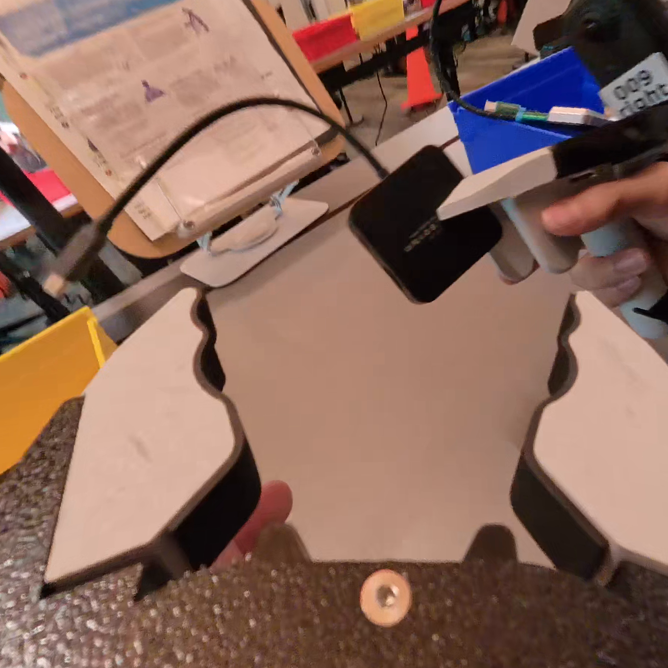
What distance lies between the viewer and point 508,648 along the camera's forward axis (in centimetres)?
4.4

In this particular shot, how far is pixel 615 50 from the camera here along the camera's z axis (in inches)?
8.01

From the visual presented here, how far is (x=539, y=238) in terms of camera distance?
0.599 feet

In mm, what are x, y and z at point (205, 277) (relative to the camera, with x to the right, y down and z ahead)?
(-182, -87, 633)

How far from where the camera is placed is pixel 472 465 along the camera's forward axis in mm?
263

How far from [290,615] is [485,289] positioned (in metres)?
0.37

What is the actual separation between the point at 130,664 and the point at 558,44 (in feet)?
3.29

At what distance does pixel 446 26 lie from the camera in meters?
1.93

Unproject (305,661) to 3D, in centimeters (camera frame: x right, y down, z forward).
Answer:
(-0.2, 3.5, 4.7)

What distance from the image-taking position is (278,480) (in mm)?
312

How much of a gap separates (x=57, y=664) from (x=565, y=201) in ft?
0.69

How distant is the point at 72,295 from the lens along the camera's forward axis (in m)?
2.93

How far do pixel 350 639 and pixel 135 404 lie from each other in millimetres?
59

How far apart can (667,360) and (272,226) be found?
563 mm

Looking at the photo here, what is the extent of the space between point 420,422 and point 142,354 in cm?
24.0

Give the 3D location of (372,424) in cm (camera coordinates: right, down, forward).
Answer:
(3.3, 6.8, 32.2)

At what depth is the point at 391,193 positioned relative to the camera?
19.1 centimetres

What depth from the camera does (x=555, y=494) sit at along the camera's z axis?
0.206 ft
